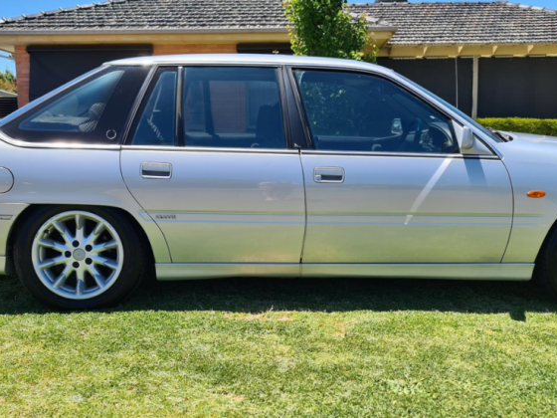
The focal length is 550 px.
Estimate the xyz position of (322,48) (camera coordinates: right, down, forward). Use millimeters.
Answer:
(720, -2608, 8867)

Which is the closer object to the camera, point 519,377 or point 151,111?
point 519,377

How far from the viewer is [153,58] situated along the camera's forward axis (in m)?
3.81

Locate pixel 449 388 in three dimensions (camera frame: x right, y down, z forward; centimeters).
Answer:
(81, 85, 256)

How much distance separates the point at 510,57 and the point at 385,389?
1368 centimetres

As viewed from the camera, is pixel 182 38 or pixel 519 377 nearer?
pixel 519 377

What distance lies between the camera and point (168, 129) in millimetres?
3619

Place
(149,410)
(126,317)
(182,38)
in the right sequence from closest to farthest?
(149,410) < (126,317) < (182,38)

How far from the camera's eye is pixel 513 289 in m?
4.07

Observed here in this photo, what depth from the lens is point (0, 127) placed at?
3.65 m

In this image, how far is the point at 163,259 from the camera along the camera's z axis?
361cm

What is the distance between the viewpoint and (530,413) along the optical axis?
93.2 inches

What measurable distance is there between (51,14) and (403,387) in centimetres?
1389

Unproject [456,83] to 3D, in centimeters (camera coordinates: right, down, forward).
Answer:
(464, -329, 1418)

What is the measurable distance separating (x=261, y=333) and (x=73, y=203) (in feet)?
4.77

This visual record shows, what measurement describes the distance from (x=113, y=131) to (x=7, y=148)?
671 millimetres

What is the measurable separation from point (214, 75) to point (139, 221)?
1.12 metres

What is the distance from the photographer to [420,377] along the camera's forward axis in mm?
2669

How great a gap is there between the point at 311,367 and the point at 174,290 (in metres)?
1.59

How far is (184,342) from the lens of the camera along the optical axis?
10.1 feet

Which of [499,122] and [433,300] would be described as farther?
[499,122]

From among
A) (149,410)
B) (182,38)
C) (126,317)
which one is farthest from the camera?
(182,38)

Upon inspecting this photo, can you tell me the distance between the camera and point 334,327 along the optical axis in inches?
129
